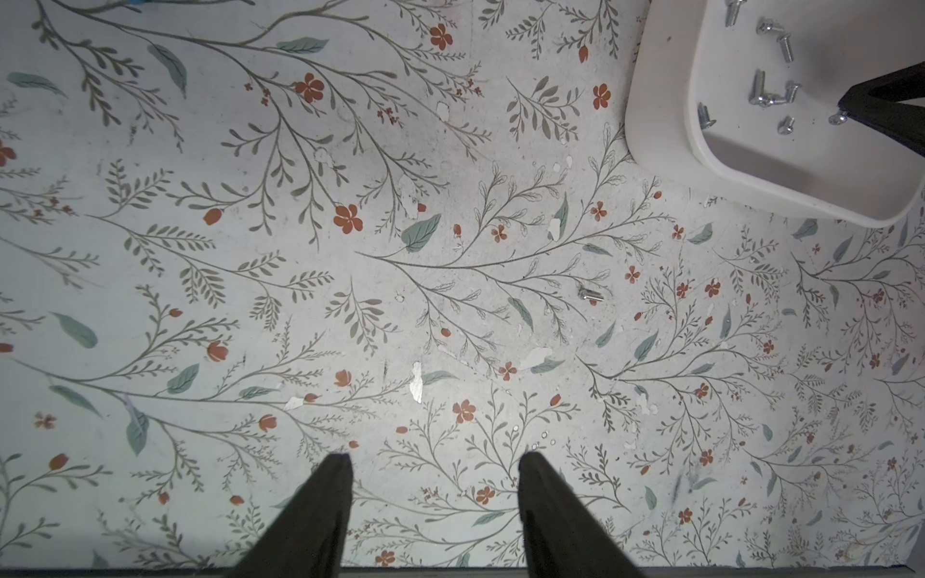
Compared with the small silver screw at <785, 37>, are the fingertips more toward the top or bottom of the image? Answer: bottom
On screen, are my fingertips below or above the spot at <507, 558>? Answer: above
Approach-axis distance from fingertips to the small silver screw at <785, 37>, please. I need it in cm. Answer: 25.2 cm
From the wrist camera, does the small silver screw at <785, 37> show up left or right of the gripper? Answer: right
